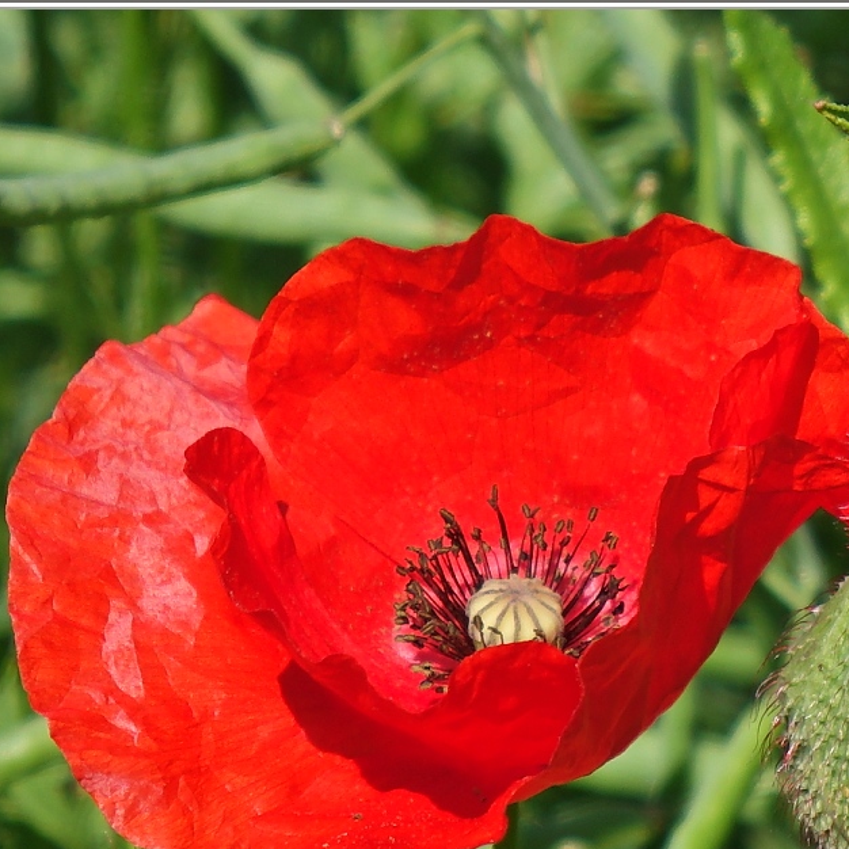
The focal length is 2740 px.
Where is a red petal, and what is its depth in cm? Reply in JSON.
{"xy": [518, 373], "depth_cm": 19.6}
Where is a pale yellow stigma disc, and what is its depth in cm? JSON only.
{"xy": [514, 612], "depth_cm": 20.4}
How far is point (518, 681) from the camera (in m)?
0.17
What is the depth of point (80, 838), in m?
0.26
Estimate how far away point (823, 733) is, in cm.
16.9
